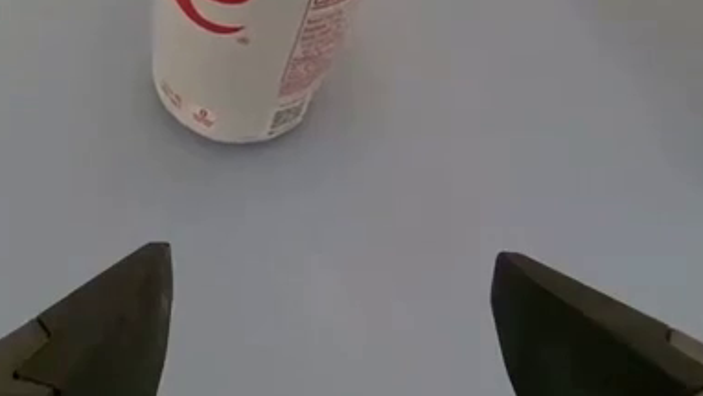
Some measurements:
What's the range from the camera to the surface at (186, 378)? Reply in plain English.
The z-distance from the camera to the surface at (186, 378) is 19.2 cm.
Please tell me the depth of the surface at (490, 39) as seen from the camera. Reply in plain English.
The image puts the surface at (490, 39) at a depth of 29.6 cm.
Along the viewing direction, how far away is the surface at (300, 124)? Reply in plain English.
The distance from the camera to the surface at (300, 124) is 24.4 cm.
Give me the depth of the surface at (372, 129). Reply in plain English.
As far as I can tell, the surface at (372, 129) is 25.4 cm from the camera.
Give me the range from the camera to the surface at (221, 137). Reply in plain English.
In camera coordinates, the surface at (221, 137) has a depth of 21.9 cm.
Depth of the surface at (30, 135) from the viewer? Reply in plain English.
Measured from the camera, the surface at (30, 135) is 20.6 cm away.
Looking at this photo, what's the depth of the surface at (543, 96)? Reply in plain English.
The camera sees the surface at (543, 96) at a depth of 29.1 cm.
